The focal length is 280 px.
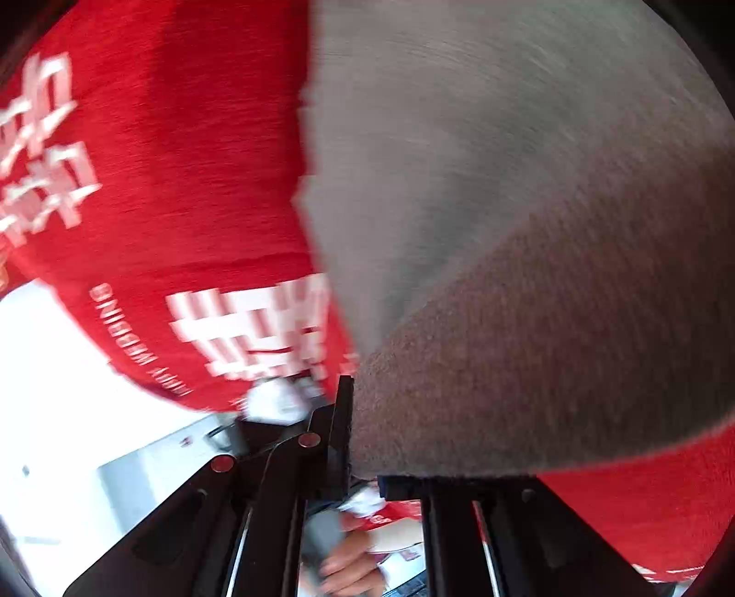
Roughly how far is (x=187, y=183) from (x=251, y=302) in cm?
26.4

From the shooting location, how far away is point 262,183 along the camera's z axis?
29.5 centimetres

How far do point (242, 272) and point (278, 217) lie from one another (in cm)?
12.3

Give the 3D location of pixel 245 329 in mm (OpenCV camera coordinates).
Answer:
(-228, 35, 543)

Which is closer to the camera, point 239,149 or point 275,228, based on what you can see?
point 239,149

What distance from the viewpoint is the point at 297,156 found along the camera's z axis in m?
0.29

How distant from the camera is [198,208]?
0.946 feet

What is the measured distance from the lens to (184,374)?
25.24 inches

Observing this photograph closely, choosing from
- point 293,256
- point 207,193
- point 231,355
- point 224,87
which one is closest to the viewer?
point 224,87

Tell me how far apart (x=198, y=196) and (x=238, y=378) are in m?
0.55

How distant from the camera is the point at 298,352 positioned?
2.201 feet

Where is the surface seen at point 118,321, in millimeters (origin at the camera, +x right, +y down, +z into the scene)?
(-492, 18, 429)

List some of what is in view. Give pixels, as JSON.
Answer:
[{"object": "grey cloth", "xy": [528, 276]}]

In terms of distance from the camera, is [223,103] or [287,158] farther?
[287,158]

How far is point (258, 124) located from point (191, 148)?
0.244ft

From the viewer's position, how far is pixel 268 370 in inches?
27.50

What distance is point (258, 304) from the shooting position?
1.617ft

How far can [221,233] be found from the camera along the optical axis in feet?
1.10
